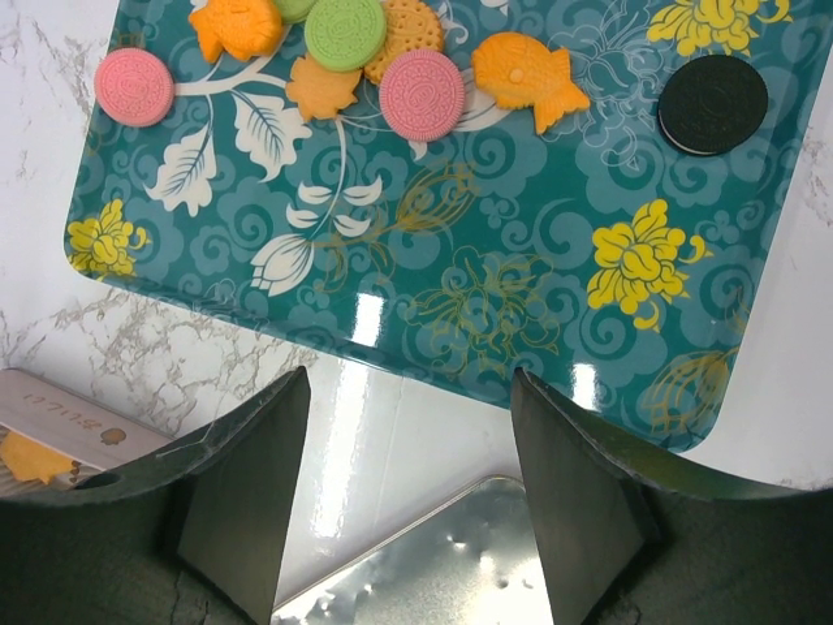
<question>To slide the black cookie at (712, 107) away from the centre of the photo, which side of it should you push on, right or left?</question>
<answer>Left</answer>
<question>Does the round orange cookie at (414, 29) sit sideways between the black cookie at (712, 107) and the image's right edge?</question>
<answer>No</answer>
